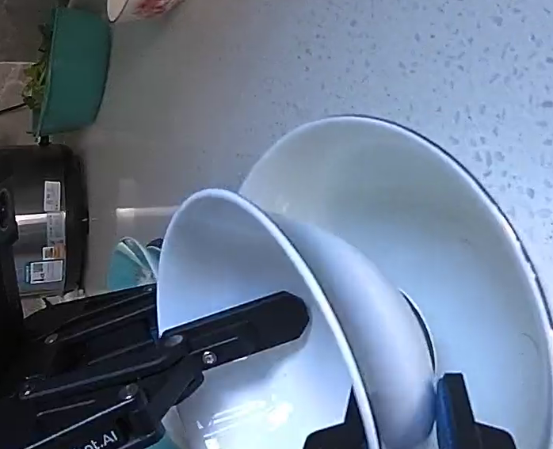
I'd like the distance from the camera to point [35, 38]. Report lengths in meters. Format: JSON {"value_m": 0.753}
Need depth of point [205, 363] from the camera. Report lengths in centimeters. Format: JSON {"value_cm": 15.5}
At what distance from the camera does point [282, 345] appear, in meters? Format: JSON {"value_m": 0.184}
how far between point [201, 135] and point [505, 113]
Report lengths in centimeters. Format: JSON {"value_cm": 24.6}
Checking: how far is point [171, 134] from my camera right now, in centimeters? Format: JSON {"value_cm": 41.3}
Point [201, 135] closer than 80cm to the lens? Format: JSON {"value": true}
